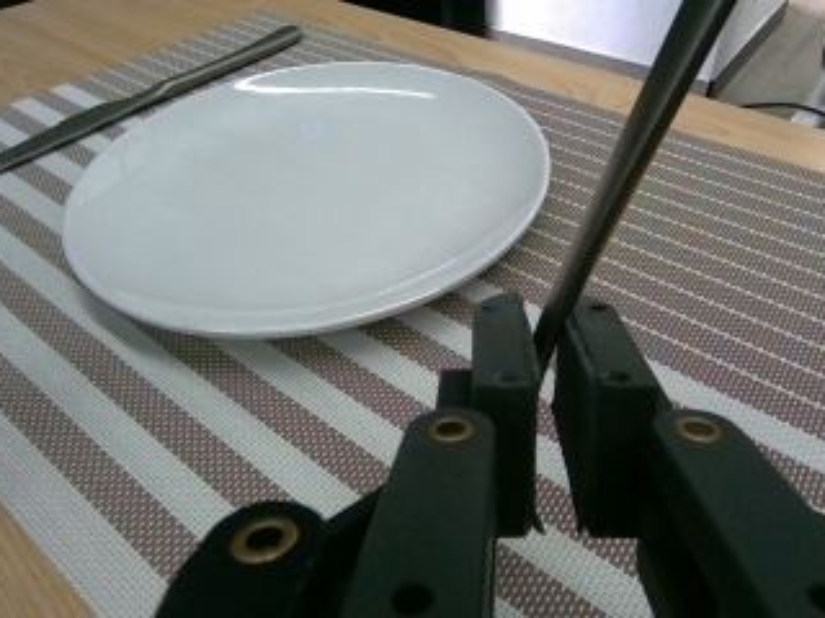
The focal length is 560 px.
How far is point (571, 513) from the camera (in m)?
0.152
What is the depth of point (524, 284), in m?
0.213
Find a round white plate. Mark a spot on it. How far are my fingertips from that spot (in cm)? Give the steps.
Where the fingertips would meet: at (535, 351), depth: about 11.2 cm
Round white plate: at (326, 186), depth: about 25.3 cm
Forward = object depth - fingertip depth = 25.3 - 11.2 = 14.1 cm
Right of the fingertips: about -8.3 cm
Down from the fingertips: about -6.4 cm
Total distance = sqrt(forward^2 + right^2 + down^2) = sqrt(14.1^2 + (-8.3)^2 + (-6.4)^2) = 17.6 cm
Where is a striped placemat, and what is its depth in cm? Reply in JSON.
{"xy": [132, 428], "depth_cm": 17.2}
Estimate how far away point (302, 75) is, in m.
0.304
